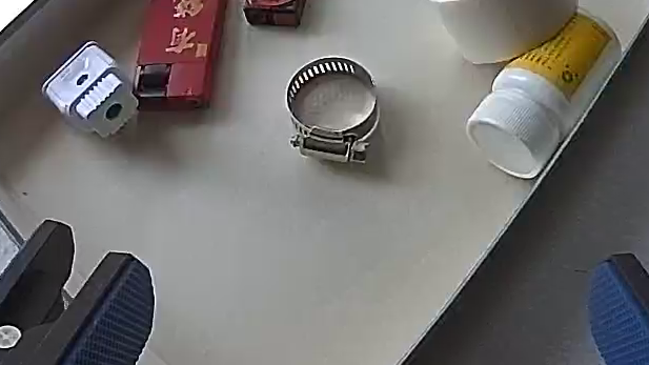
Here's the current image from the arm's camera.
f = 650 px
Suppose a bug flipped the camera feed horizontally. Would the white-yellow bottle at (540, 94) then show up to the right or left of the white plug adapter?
Left.
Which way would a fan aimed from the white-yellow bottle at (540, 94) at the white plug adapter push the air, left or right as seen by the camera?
Left.
